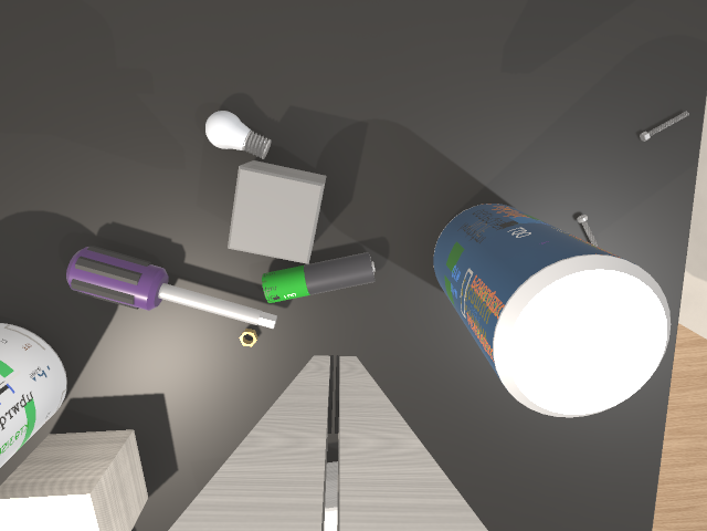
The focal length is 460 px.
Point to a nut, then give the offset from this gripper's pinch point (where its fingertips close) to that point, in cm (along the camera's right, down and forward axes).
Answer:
[246,342], offset (-6.2, 1.6, 14.8)

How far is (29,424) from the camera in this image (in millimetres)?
260

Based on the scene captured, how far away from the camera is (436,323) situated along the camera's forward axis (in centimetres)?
29.5

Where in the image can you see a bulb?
(234, 134)

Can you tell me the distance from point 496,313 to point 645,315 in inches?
2.03

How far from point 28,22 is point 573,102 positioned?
0.30m

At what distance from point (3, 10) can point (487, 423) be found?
1.226 ft

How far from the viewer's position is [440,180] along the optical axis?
26.9cm

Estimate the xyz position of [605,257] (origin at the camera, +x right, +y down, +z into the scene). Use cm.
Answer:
(8.8, -0.3, 16.1)

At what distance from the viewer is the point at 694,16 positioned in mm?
248

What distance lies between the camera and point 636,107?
26.1 centimetres

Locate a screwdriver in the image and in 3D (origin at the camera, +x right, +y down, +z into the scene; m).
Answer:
(145, 285), at (-0.116, 0.011, 0.256)

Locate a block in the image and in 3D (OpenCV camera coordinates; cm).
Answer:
(275,211), at (-3.9, -2.7, 22.9)

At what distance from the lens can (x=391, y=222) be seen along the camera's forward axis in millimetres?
276

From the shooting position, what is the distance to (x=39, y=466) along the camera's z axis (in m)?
0.28

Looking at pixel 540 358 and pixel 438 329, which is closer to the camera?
pixel 540 358

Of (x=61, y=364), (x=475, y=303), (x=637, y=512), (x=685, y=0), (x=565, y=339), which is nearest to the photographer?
(x=565, y=339)

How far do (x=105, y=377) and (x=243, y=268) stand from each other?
0.12 meters

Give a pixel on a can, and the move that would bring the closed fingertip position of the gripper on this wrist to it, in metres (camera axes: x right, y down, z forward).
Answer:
[552, 310], offset (0.076, -0.017, 0.018)

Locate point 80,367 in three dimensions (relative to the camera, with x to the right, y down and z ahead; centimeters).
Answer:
(-17.7, 6.6, 29.7)

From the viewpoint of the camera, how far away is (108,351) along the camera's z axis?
0.29 meters

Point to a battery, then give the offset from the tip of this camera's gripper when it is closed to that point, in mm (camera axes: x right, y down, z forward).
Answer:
(318, 278), offset (-14, -25, 121)

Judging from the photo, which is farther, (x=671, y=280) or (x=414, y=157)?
(x=671, y=280)
